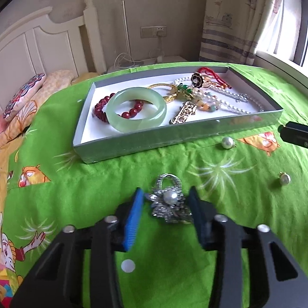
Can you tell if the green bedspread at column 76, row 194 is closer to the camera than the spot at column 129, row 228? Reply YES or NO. NO.
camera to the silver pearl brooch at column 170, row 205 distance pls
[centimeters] 11.2 cm.
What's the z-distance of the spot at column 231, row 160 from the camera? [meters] 0.142 m.
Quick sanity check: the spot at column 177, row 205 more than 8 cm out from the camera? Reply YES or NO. YES.
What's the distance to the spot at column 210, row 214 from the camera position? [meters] 0.078 m.
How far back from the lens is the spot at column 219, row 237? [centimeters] 6.0 cm.
